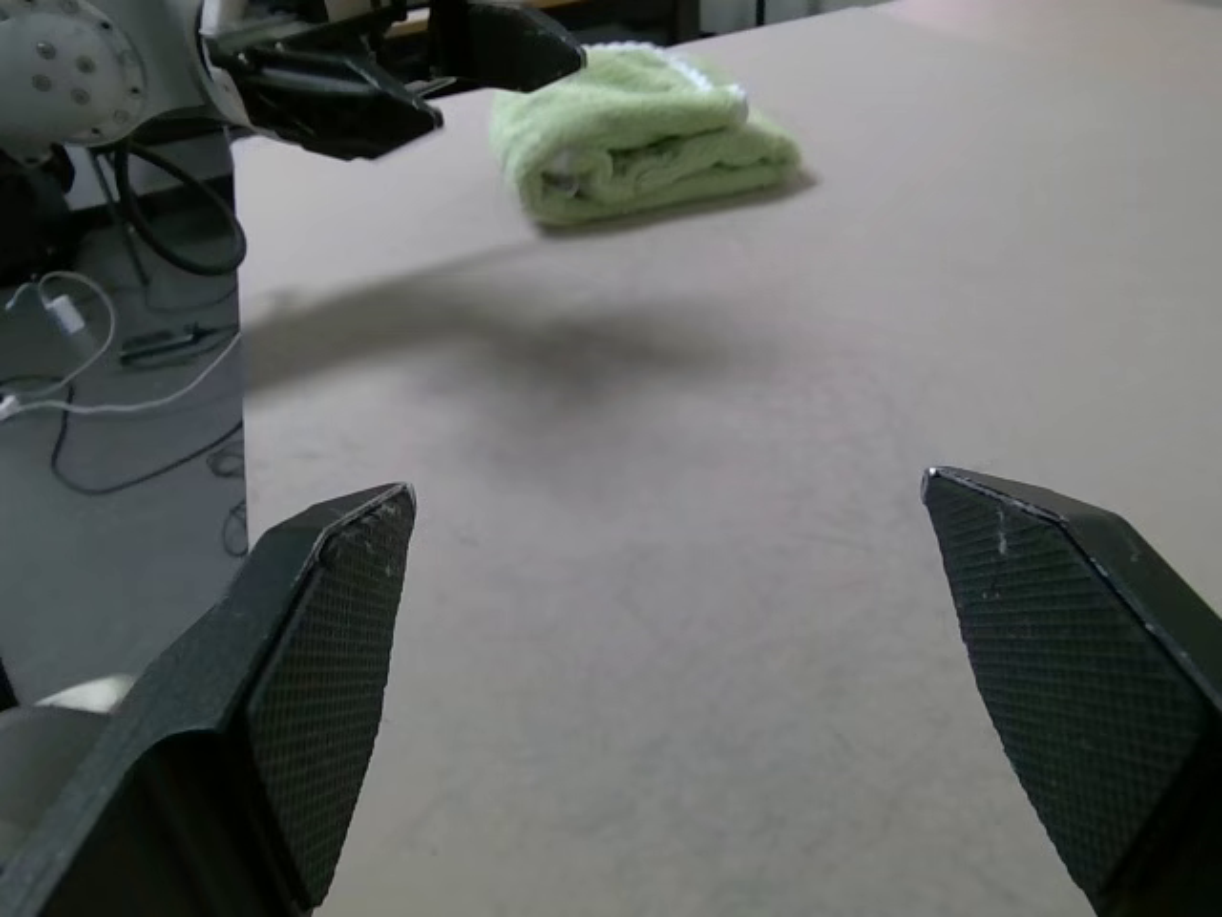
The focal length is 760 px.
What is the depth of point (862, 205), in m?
0.404
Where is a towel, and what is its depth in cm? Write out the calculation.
Position in the image: (642, 132)
Edges: (495, 151), (747, 104)
Span in pixels = √((747 - 495)² + (151 - 104)²) = 256 px
True span ≈ 13.7 cm
Depth = focal length × true span / span in pixels = 760 × 13.7 / 256 = 40.7 cm
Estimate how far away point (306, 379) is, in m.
0.323
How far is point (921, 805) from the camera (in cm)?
16.3
